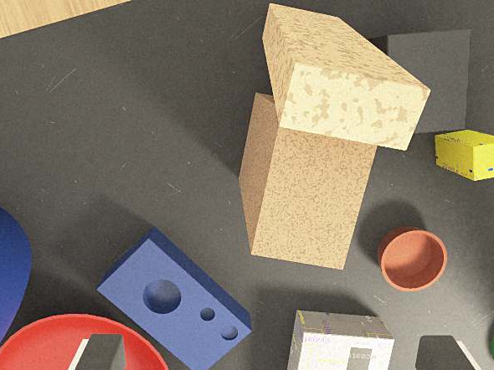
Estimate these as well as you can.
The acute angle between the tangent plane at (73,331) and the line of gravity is 65 deg.
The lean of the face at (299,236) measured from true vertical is 90 deg.
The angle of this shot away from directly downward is 14 deg.
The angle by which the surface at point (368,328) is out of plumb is 0 deg.
